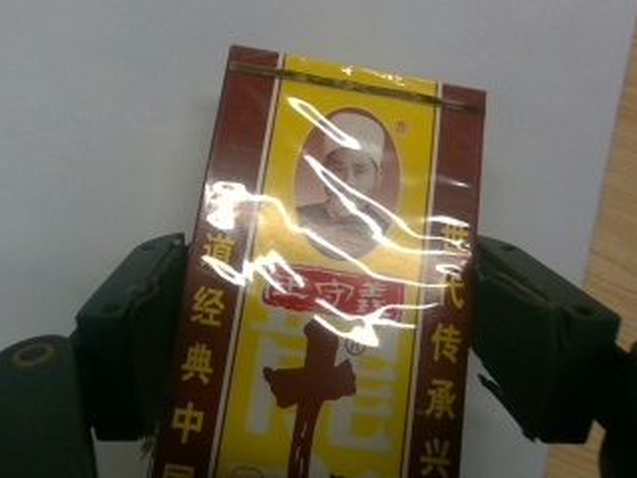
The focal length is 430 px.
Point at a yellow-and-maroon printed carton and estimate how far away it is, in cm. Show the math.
Pixel: (317, 373)
Edges: (189, 260), (470, 305)
Apparent size = sqrt((470 - 189)^2 + (305 - 260)^2) = 285 px
True size: about 5.0 cm
Depth = focal length * true size / apparent size = 430 * 5.0 / 285 = 7.5 cm
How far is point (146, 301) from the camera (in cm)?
6.7
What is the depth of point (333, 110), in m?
0.084
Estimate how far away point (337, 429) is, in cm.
8.2
